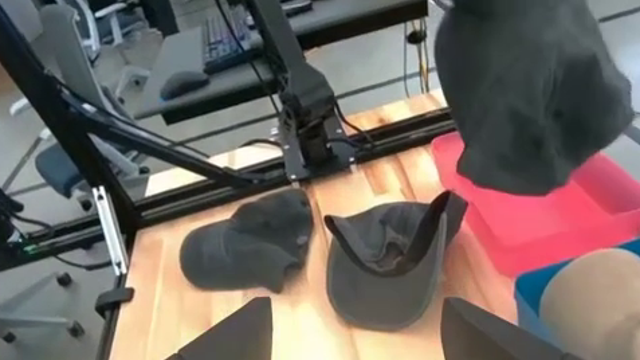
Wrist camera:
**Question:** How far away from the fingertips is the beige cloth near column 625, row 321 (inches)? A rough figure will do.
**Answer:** Approx. 16 in

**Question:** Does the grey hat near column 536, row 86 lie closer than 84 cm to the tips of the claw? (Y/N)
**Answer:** Y

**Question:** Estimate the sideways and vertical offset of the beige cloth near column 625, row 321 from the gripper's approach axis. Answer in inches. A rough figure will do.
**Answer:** Right 11 in and down 6 in

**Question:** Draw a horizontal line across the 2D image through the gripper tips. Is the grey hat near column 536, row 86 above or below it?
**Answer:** Above

